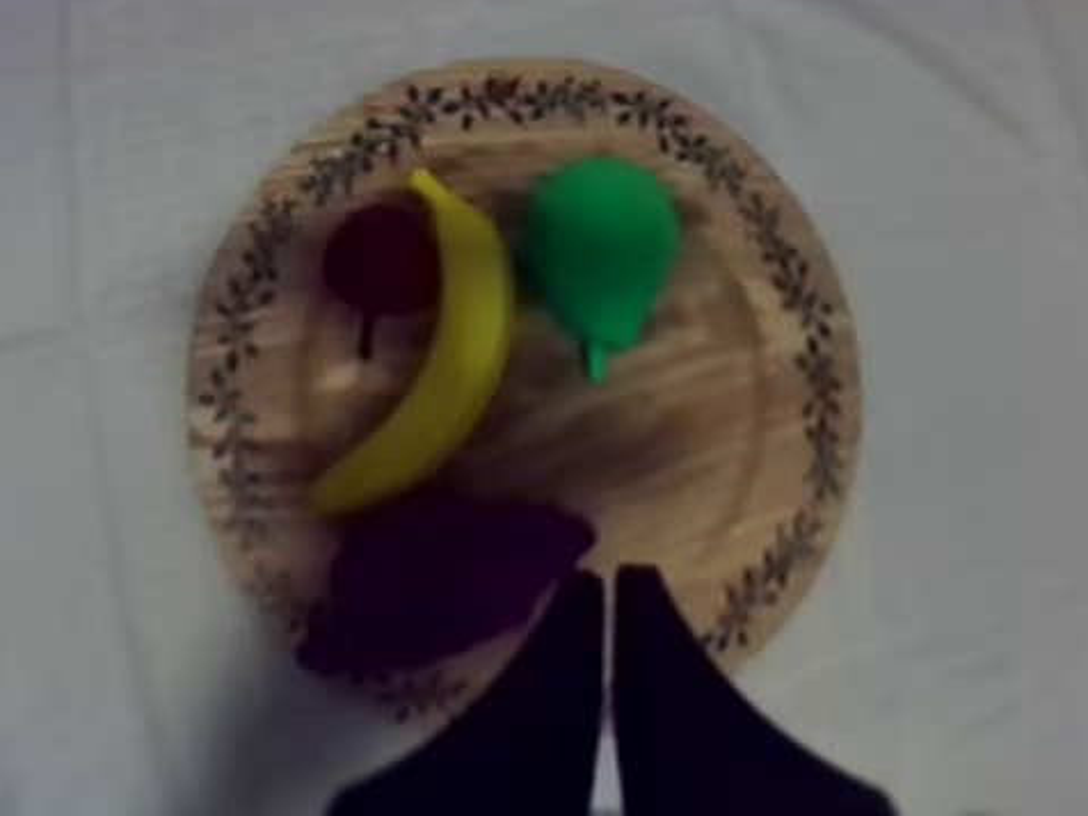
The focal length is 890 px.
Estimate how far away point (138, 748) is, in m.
0.329
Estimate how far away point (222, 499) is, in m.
0.343
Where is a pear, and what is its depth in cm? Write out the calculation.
Pixel: (597, 250)
Endpoints: (535, 189), (655, 309)
Apparent span = sqrt((655 - 535)^2 + (309 - 189)^2) = 170 px
Physical span ≈ 7.0 cm
Depth = focal length * physical span / apparent span = 890 * 7.0 / 170 = 36.6 cm
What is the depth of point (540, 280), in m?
0.365
